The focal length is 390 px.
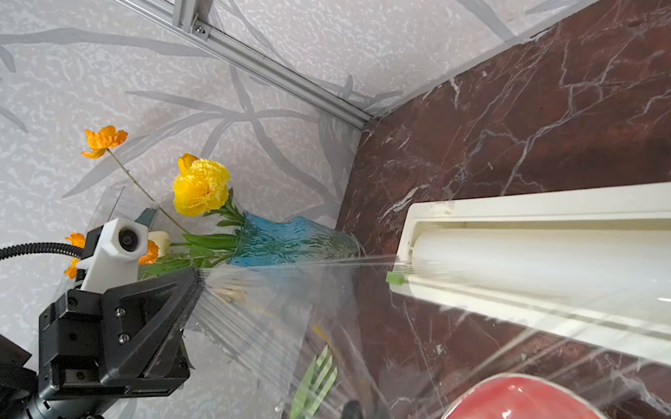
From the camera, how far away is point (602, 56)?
0.358 m

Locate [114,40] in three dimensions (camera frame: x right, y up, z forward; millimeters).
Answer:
(-375, 271, 693)

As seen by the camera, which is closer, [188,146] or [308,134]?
[188,146]

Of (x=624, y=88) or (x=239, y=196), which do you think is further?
(x=239, y=196)

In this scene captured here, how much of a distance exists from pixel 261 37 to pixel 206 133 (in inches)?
7.58

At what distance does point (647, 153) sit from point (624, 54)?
102mm

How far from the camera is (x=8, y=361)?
323mm

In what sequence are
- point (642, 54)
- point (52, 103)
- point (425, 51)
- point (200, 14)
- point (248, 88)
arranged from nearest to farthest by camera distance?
point (642, 54), point (425, 51), point (52, 103), point (200, 14), point (248, 88)

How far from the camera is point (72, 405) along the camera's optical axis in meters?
0.304

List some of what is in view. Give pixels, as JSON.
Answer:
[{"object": "film", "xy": [298, 312]}]

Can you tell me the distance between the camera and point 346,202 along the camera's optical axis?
0.784 m

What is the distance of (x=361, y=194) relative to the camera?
0.736 meters

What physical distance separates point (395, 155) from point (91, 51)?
53.4 centimetres

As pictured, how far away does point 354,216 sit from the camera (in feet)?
2.401

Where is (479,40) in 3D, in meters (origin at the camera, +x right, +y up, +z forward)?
(0.208, 0.227, 0.545)

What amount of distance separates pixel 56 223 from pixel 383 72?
22.82 inches

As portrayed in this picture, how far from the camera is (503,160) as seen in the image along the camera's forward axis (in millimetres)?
434

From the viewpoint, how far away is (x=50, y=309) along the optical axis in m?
0.304
